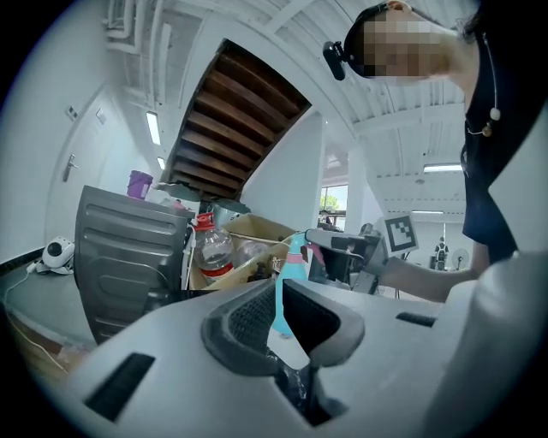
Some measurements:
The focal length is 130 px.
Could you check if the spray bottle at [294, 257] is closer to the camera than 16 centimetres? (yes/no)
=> no
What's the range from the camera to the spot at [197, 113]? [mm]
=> 1184
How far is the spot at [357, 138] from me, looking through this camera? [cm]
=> 156.1
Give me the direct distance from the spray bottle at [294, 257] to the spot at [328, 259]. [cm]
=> 6.9
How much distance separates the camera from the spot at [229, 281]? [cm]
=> 48.8
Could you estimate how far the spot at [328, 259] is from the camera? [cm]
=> 23.3
